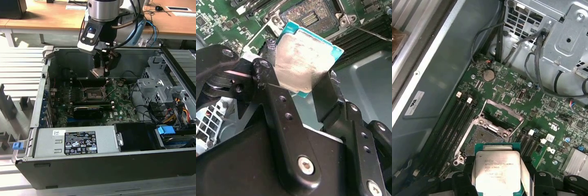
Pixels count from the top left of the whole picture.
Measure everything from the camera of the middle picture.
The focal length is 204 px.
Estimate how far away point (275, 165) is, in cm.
6.5
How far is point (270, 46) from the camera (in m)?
0.14
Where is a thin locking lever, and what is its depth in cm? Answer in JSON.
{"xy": [374, 33], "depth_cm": 26.4}
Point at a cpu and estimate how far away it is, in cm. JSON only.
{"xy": [302, 65], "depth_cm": 14.4}
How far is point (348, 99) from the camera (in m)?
0.25
